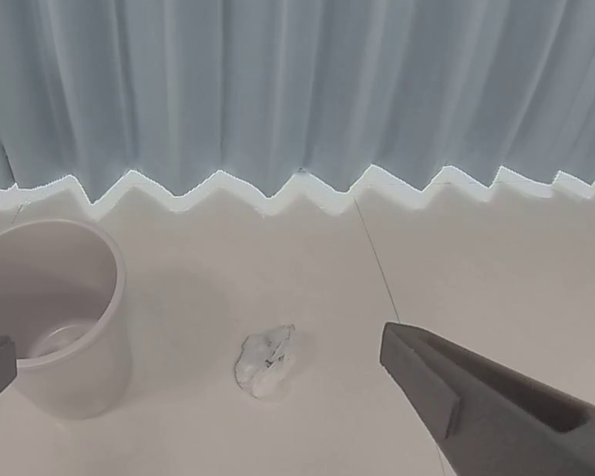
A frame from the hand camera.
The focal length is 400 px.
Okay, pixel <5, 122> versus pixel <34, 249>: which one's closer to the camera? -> It looks like pixel <34, 249> is nearer.
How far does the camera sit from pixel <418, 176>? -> Depth: 96.6 centimeters.
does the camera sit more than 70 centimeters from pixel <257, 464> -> No
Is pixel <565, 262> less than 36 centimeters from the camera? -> No
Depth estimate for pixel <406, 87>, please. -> Its depth is about 84.1 centimeters.
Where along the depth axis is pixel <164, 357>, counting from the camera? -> Roughly 63.5 centimeters.
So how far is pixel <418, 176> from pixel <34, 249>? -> That's roughly 83.1 centimeters.
